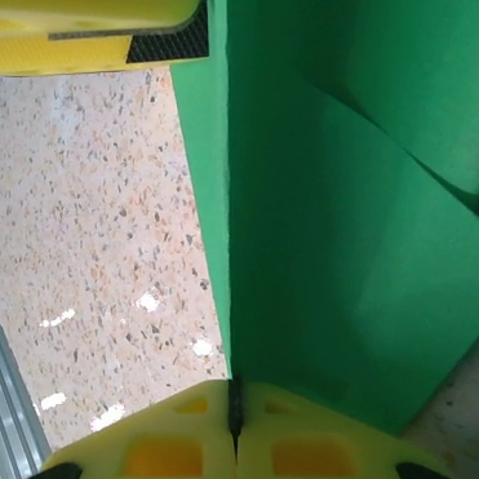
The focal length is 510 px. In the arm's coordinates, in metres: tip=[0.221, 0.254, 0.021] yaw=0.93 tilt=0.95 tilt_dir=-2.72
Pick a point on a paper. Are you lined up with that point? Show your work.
Paper: at (358, 229)
Where the gripper would land if it went straight down: (297, 387)
Error right in the image ≈ 0.018 m
Error up in the image ≈ 0.034 m
Image right, in the arm's axes = (cos(yaw), sin(yaw)) = (cos(0.93), sin(0.93)) = (0.598, 0.802)
Image up, in the arm's axes = (-sin(yaw), cos(yaw)) = (-0.802, 0.598)
Move = error right * image right + error up * image up = 0.018 * (0.598, 0.802) + 0.034 * (-0.802, 0.598) = (-0.017, 0.035) m
Target = tip + move = (0.221, 0.254) + (-0.017, 0.035) = (0.204, 0.289) m
Length of the move = sqrt((-0.017)^2 + 0.035^2) = 0.039 m
Lined up (within 0.02 m)? 0.039 >= 0.02, so no
